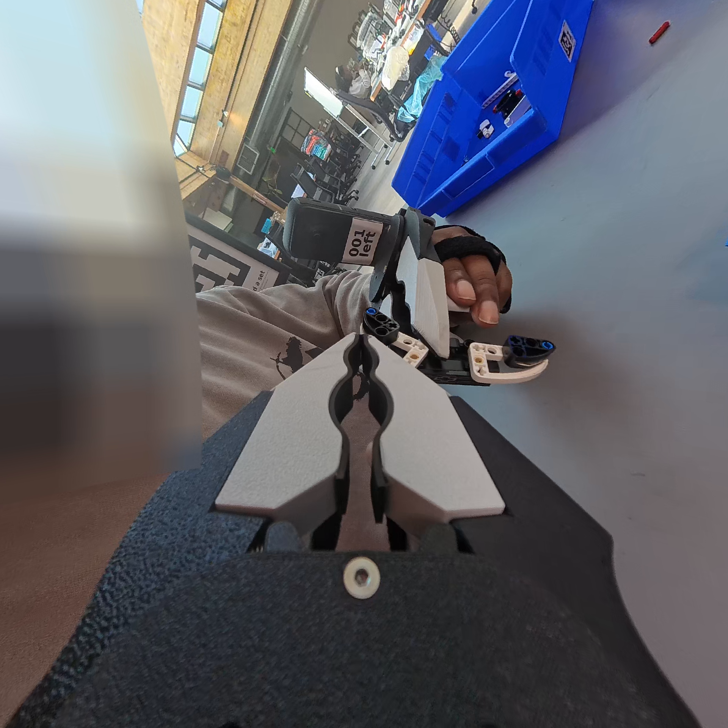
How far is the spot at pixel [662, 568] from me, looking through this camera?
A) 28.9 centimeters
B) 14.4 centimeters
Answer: B
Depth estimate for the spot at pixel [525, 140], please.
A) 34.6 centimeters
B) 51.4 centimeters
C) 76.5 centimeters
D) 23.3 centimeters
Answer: A
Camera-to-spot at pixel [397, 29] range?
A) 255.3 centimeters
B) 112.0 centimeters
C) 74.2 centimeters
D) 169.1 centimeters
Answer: A
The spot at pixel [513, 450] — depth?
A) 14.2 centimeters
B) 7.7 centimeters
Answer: B
